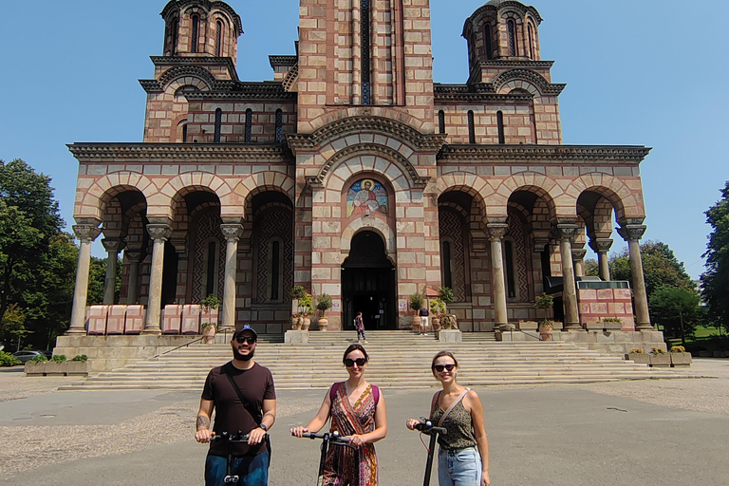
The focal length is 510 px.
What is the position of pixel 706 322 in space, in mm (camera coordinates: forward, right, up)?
(43969, 29717, -6883)

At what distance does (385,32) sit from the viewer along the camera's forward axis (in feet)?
85.5

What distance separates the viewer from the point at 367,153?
2370cm

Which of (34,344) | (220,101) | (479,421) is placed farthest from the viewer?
(34,344)

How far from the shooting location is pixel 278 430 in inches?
350

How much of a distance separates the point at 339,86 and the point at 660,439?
21.2 meters

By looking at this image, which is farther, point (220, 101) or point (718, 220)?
point (718, 220)

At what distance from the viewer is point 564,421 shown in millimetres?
9359

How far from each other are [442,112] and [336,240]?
1161cm

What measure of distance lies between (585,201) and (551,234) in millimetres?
2595

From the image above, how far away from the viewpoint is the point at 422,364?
17.7 m

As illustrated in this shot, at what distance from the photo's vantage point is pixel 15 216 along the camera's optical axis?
32.6 metres

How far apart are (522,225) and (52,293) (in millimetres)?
36820

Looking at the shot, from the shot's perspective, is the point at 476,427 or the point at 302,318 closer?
the point at 476,427

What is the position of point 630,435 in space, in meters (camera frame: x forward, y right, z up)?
(8.17, 4.30, -3.10)

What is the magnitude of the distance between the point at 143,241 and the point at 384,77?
16103mm

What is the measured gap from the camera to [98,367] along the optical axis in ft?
68.0

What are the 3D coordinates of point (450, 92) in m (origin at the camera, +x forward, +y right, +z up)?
(29.56, 5.02, 8.78)

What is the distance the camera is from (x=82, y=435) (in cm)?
873

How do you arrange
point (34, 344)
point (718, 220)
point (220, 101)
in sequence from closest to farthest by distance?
point (220, 101), point (718, 220), point (34, 344)

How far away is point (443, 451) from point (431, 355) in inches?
588

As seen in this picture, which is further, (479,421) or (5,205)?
(5,205)

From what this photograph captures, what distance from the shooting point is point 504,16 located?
33812 mm
